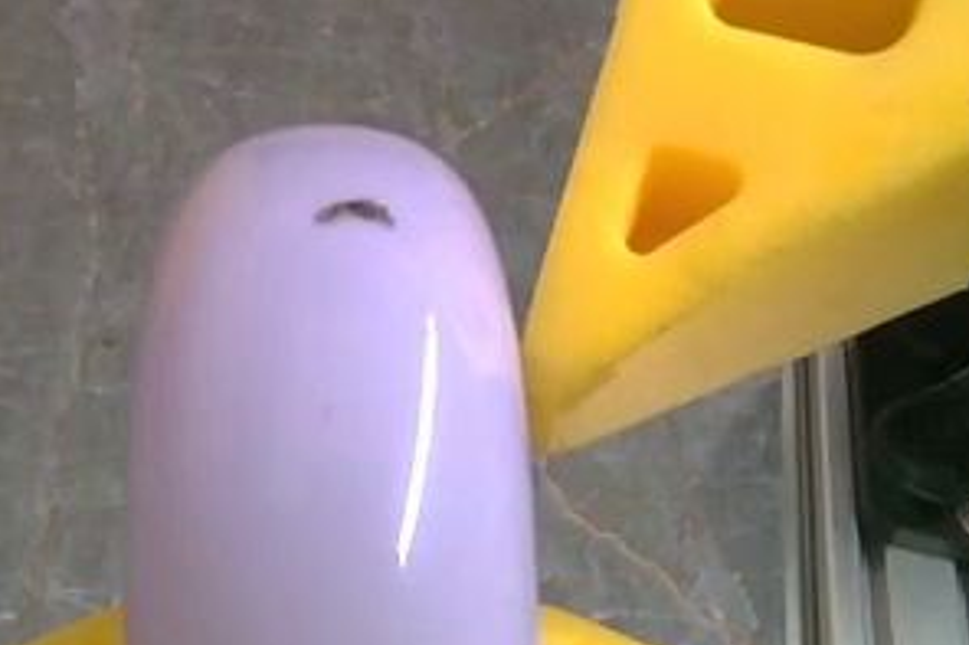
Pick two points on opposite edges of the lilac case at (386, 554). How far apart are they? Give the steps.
Physical span ≈ 1.9 cm
Opposite edges: (129, 554), (535, 554)
Apparent span = 535 - 129 = 406 px
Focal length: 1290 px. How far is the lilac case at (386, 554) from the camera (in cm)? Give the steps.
Depth = focal length × physical span / apparent span = 1290 × 1.9 / 406 = 6.0 cm
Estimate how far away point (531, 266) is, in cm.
47.8
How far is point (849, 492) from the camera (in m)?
0.418
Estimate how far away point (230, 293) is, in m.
0.062
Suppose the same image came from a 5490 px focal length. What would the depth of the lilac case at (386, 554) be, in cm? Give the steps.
Depth = focal length × physical span / apparent span = 5490 × 1.9 / 406 = 25.7 cm
